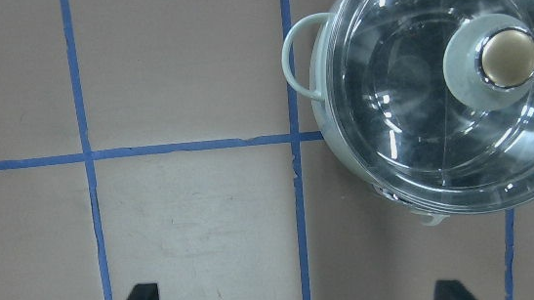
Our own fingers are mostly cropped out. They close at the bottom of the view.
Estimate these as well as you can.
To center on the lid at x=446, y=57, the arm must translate right.
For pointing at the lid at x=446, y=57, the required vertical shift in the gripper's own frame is up.
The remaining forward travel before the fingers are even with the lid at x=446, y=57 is 8.1 inches.
